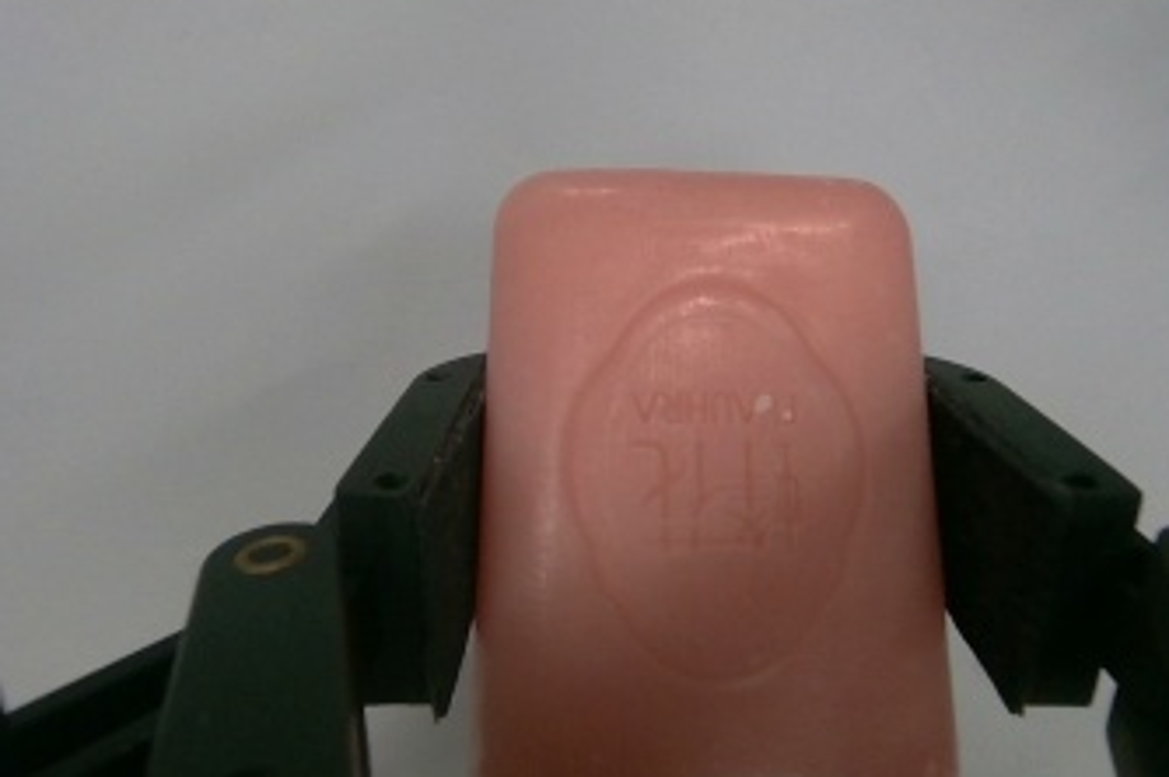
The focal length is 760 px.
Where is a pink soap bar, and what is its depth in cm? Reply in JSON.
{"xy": [712, 610], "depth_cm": 6.9}
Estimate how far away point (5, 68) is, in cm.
14.9
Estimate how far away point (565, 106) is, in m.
0.156
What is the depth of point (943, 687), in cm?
7.2
